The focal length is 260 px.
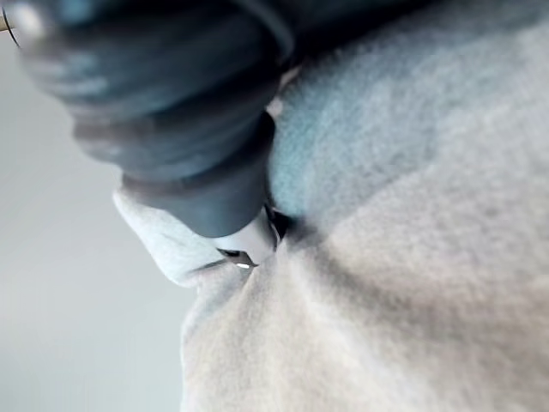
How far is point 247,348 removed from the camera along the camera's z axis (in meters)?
0.099

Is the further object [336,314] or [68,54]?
[336,314]

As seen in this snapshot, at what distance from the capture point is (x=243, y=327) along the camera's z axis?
0.104m

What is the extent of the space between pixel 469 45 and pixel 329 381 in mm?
94

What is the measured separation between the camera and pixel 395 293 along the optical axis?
0.225 feet

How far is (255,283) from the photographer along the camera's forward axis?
4.32 inches

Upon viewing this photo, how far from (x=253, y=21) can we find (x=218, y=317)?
0.358 feet

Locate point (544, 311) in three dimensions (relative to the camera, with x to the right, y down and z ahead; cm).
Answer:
(5.0, 1.7, 4.5)

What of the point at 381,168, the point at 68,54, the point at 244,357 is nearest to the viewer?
the point at 68,54

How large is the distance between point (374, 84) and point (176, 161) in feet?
0.191

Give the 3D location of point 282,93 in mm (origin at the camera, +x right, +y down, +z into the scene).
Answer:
(4, -37, 78)

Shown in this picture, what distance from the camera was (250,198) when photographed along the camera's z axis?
0.080 metres

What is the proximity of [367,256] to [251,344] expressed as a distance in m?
0.057

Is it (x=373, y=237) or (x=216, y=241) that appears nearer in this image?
(x=373, y=237)

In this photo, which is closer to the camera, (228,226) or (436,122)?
(436,122)

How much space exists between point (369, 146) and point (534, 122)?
3.4 cm

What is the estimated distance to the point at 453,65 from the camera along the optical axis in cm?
6.3

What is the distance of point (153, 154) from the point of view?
0.063 m

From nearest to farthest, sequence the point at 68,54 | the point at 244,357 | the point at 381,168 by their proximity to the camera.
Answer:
the point at 68,54, the point at 381,168, the point at 244,357

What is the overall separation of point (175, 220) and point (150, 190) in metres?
0.045

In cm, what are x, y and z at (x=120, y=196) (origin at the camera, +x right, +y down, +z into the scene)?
(-5.6, -0.7, 9.8)

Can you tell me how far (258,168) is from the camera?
0.076 m

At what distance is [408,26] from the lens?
65 mm
